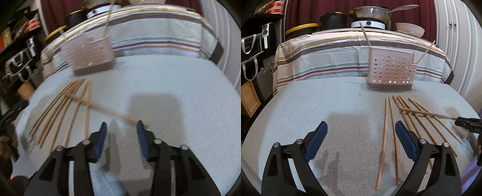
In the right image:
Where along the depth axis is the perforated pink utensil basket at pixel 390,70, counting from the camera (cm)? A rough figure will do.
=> 29 cm
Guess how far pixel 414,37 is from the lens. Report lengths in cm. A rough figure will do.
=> 44 cm
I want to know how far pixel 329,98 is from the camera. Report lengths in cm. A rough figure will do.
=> 27 cm
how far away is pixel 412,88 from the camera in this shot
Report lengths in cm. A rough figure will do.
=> 34 cm
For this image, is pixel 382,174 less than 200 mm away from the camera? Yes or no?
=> yes
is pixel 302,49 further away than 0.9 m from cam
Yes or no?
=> no
